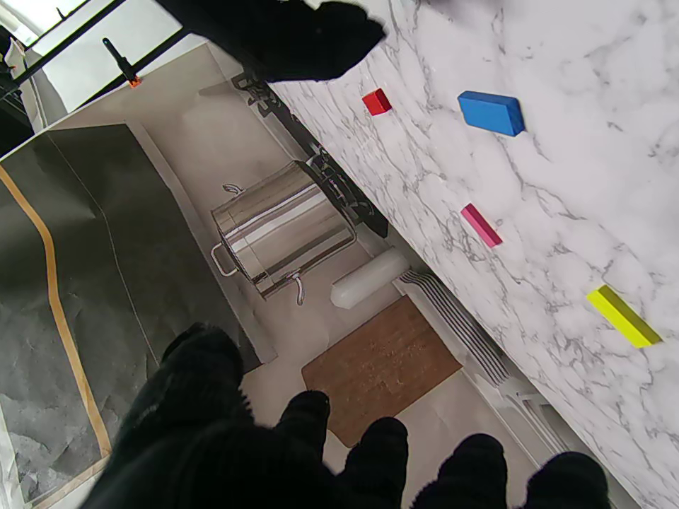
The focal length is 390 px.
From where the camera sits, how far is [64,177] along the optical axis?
0.96m

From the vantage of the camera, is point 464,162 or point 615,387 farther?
point 615,387

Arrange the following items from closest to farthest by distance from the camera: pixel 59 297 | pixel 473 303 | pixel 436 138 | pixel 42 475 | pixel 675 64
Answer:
1. pixel 675 64
2. pixel 436 138
3. pixel 473 303
4. pixel 42 475
5. pixel 59 297

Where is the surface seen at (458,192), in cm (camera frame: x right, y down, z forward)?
(10.8, -5.5, 34.8)

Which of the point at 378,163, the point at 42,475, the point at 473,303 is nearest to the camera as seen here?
the point at 378,163

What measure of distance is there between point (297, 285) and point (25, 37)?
4.12 m

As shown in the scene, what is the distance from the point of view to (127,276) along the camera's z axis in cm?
82.4

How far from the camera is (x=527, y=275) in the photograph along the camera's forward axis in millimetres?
335

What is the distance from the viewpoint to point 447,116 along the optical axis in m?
0.28

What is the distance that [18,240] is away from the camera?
90.1 centimetres

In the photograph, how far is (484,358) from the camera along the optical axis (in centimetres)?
64.3

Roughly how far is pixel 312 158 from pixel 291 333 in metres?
0.41

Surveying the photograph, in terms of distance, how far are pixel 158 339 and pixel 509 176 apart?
0.72 meters

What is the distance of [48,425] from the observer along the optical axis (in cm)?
71.2

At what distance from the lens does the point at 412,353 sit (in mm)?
671

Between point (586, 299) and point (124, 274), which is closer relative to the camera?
point (586, 299)

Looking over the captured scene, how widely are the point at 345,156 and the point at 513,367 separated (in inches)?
17.93

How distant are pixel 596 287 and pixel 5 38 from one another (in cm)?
545.6

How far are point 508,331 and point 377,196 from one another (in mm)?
306

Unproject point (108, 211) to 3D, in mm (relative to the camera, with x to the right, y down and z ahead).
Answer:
(-532, -98, 909)

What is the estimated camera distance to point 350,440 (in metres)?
0.63

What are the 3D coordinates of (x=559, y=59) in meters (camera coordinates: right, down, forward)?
(0.092, -0.081, 0.161)

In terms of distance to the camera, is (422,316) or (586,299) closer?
(586,299)
